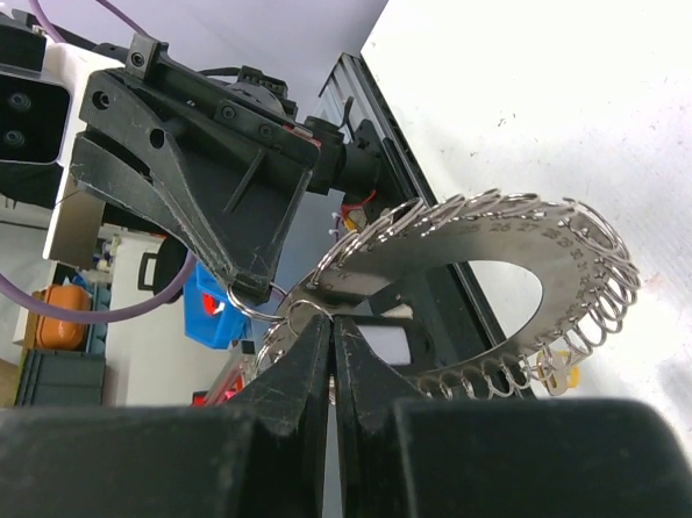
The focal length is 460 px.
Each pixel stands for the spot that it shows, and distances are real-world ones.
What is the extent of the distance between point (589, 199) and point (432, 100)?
0.266 metres

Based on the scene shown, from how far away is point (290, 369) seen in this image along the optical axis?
95mm

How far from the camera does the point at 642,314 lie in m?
0.317

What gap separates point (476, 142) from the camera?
488 mm

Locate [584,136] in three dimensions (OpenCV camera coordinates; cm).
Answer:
(19.7, -10.2, 38.0)

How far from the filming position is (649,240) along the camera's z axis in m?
0.322

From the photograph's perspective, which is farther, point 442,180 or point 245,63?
point 245,63

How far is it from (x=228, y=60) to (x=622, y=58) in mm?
603

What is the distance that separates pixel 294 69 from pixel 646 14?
1.869 ft

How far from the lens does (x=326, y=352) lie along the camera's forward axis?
0.110 m

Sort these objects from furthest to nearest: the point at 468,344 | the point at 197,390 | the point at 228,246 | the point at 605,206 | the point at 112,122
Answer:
the point at 197,390 → the point at 468,344 → the point at 605,206 → the point at 112,122 → the point at 228,246

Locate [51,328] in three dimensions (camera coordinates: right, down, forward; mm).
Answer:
(-1524, 358, 2327)

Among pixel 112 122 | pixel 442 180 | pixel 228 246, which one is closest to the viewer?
pixel 228 246

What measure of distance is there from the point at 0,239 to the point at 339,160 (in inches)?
126.68

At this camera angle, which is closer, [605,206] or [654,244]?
[654,244]

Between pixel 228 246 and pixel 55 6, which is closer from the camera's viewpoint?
pixel 228 246

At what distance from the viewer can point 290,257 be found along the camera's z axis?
854 mm

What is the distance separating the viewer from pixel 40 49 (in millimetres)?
202

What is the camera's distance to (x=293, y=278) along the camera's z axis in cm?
82.1

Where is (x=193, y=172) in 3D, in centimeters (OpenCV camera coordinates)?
(-6.2, -3.5, 18.6)

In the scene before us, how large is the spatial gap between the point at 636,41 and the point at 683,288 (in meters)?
0.197

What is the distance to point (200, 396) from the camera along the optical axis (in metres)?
2.460

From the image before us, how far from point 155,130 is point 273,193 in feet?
0.176
